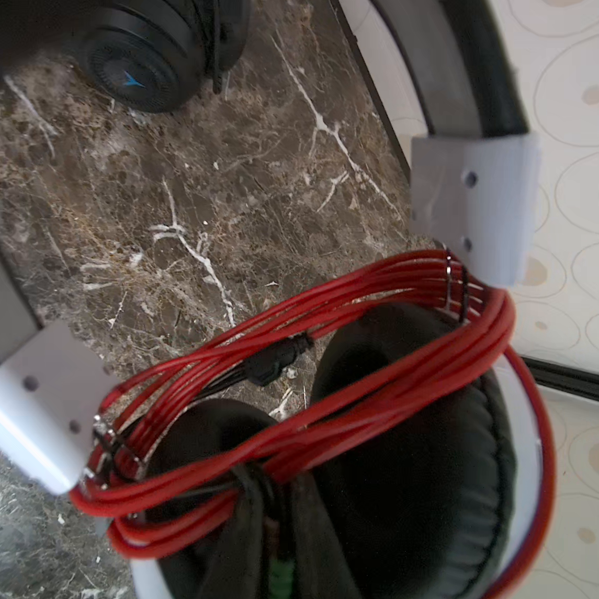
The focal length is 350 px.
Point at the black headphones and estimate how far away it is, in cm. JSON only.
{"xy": [166, 37], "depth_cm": 24.4}
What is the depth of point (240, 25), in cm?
28.1
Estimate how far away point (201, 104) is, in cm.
35.3
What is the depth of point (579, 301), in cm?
50.7
